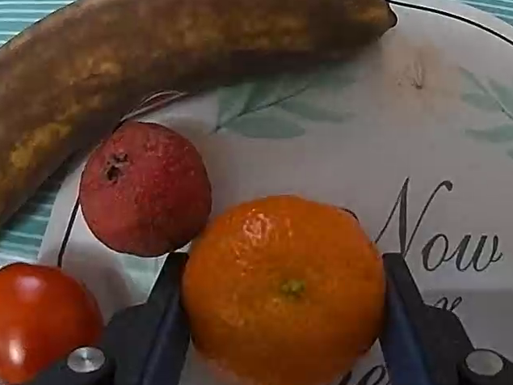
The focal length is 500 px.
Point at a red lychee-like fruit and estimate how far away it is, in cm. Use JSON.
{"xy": [145, 188], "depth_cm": 10.8}
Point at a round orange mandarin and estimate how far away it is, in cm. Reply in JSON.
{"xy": [284, 294], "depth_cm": 9.3}
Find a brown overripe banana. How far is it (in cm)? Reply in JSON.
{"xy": [136, 72], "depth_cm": 11.8}
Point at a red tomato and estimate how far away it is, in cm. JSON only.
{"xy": [35, 319], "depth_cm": 9.7}
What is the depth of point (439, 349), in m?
0.081
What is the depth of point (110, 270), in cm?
12.6
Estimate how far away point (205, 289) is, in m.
0.096
